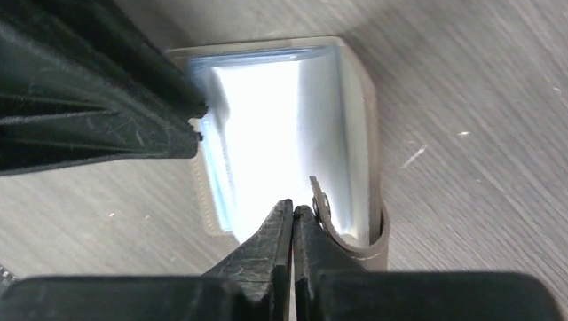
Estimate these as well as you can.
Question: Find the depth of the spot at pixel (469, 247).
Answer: ~20.1 cm

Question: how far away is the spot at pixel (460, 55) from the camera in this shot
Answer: ~16.2 cm

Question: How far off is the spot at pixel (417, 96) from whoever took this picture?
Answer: ~17.3 cm

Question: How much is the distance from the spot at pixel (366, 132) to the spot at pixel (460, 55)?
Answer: ~5.2 cm

